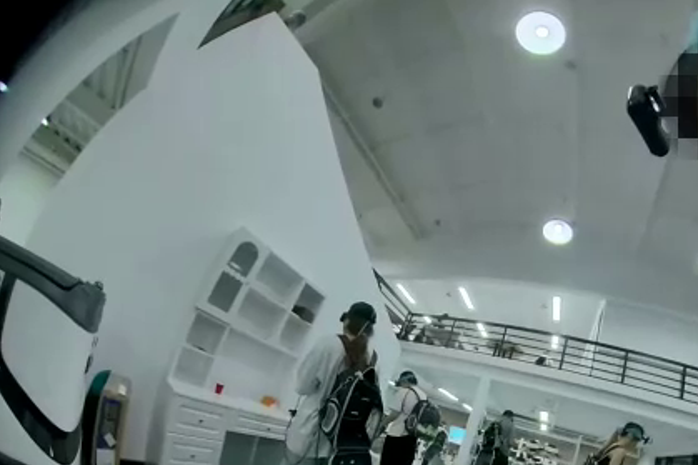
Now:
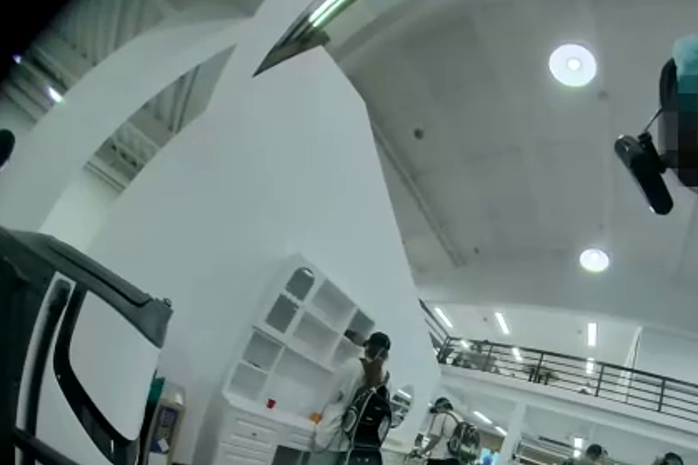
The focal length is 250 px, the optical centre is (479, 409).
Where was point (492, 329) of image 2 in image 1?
[455, 304]
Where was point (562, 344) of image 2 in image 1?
[526, 318]
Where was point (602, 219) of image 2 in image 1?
[567, 191]
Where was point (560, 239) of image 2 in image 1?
[524, 211]
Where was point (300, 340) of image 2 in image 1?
[245, 319]
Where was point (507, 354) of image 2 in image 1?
[471, 329]
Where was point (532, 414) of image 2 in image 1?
[497, 388]
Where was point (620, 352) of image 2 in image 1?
[584, 326]
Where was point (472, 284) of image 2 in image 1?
[433, 258]
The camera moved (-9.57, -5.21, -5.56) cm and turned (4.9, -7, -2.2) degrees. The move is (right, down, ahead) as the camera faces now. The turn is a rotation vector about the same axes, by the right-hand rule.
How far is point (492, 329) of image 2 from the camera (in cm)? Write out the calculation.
Same point in image 1: (455, 304)
Lens distortion: small
With the camera's turn undone = (455, 304) rotated by (-4.9, 7, 2.2) degrees = (489, 328)
Shift in x = 489 - 492 = -3 px, too small to triangulate
Depth: about 692.3 cm
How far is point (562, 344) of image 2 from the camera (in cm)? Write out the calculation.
Same point in image 1: (526, 318)
Lens distortion: small
With the camera's turn undone = (526, 318) rotated by (-4.9, 7, 2.2) degrees = (560, 342)
Shift in x = 560 - 562 = -2 px, too small to triangulate
Depth: about 618.6 cm
